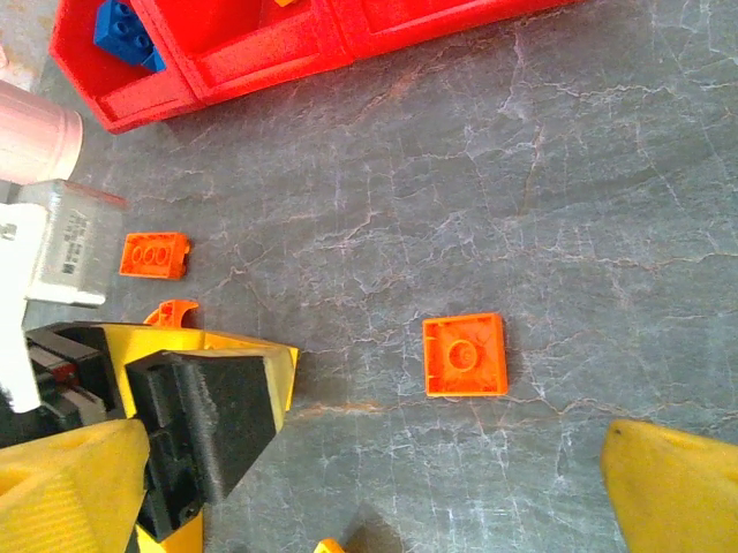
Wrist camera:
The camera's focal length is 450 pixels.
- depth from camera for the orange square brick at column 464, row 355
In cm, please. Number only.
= 18.5
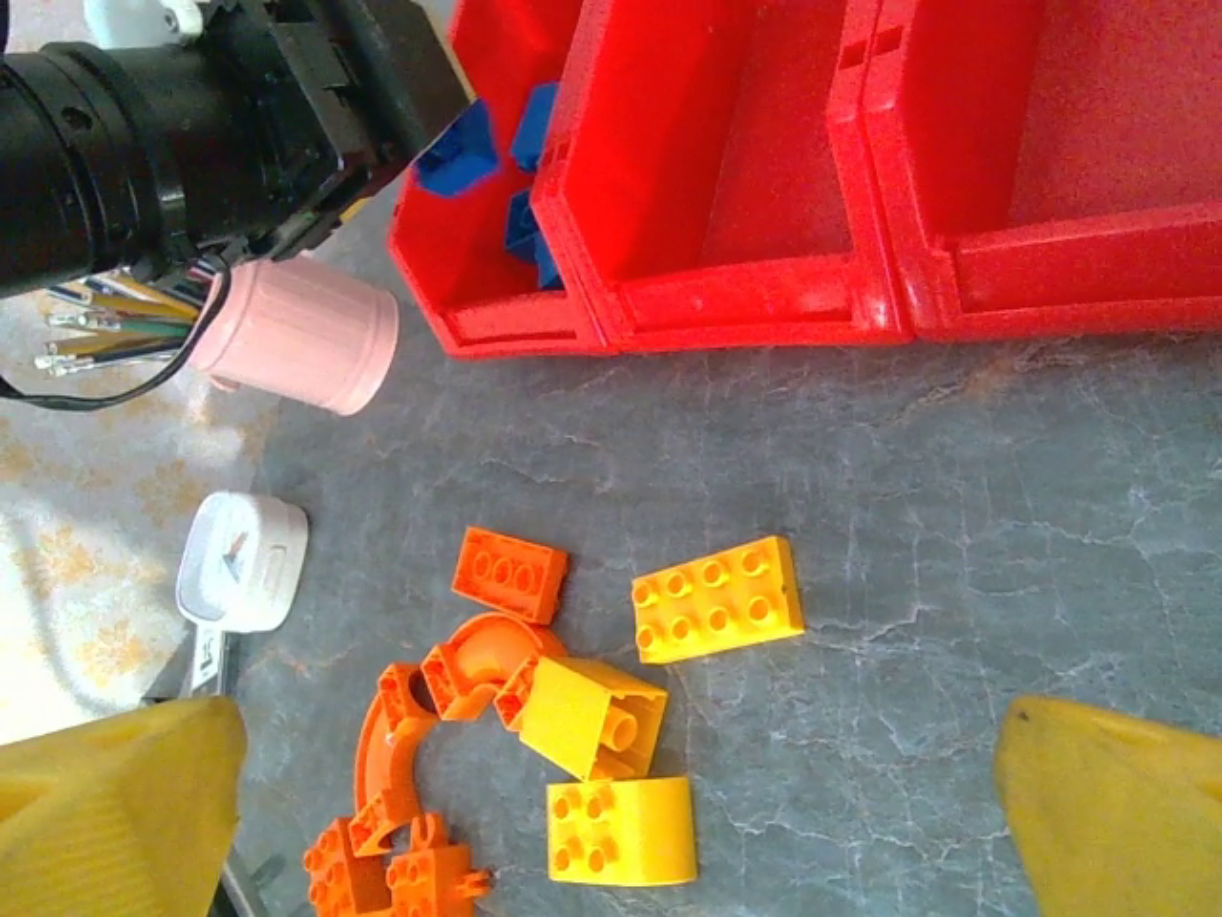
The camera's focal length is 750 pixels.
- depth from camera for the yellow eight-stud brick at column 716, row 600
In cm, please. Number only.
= 25.6
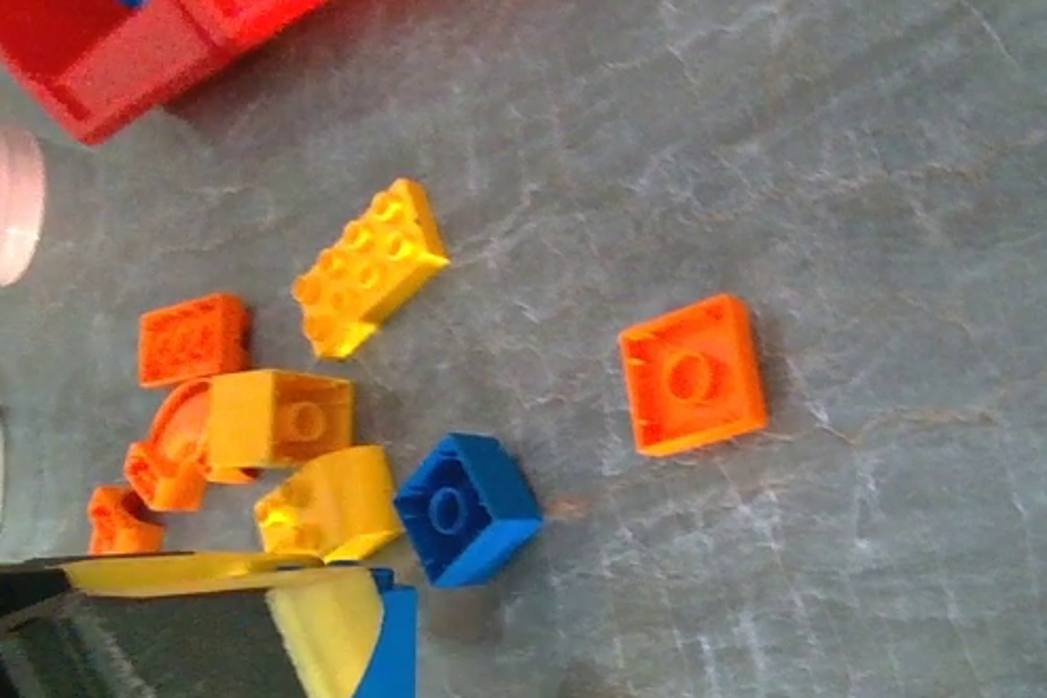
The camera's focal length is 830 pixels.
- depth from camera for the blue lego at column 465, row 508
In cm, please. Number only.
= 22.8
